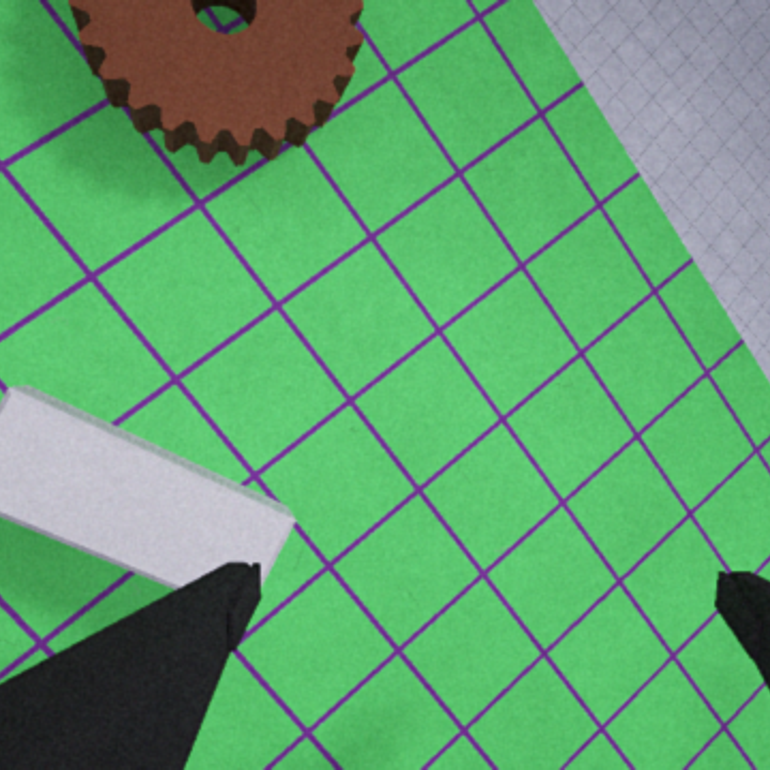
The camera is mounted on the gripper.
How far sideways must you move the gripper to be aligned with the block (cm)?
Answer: left: 7.6 cm
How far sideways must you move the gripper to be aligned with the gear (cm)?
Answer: left: 5.6 cm
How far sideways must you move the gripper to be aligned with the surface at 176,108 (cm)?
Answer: left: 6.5 cm
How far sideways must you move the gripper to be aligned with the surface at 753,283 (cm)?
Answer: right: 8.4 cm
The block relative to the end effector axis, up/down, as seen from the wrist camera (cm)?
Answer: up: 1.7 cm
